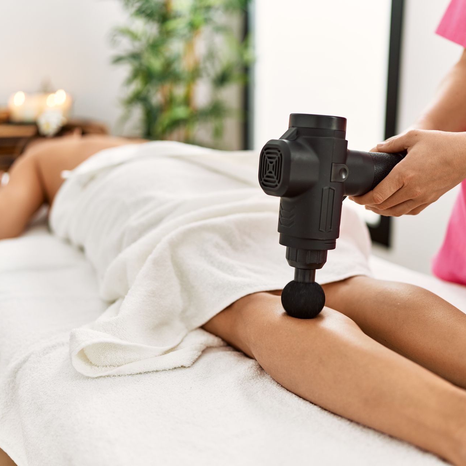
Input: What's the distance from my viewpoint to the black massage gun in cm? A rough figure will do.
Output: Its depth is about 90 cm.
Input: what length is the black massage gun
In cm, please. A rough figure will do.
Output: Looks like 24 cm.
